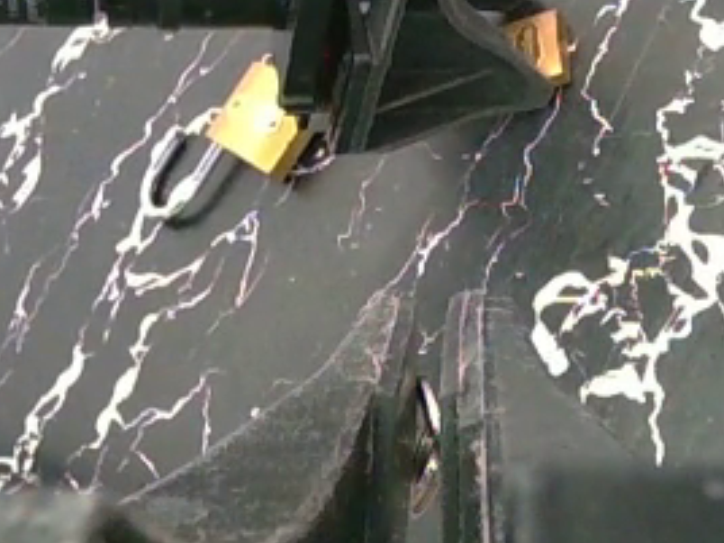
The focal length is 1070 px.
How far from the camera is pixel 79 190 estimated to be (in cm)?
51.4

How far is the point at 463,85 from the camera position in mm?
357

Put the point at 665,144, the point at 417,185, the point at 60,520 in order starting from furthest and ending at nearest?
1. the point at 417,185
2. the point at 665,144
3. the point at 60,520

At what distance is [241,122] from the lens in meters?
0.448

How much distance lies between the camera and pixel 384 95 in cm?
34.9

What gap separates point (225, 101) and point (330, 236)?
99mm

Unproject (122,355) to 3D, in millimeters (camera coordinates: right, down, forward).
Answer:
(-98, 34, 461)

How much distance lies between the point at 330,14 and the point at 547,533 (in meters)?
0.291

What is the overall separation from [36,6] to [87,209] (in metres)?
0.213

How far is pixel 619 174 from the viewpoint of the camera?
0.359 m

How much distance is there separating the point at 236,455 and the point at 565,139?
0.998 ft

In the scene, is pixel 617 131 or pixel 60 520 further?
pixel 617 131

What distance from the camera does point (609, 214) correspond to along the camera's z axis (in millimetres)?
356

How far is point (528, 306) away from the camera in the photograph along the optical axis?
36.2 cm

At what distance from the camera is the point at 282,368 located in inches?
16.22

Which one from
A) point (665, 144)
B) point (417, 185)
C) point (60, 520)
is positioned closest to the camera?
point (60, 520)

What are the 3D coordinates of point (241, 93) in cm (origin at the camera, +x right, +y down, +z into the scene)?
(-5.0, -7.6, 45.8)

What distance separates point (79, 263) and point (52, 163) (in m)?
0.065

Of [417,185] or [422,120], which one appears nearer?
[422,120]

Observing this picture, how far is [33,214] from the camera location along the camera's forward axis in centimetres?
52.7

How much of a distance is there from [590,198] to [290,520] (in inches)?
12.07

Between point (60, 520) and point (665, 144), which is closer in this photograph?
point (60, 520)

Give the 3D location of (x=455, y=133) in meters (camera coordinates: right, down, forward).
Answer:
(0.036, -0.053, 0.405)
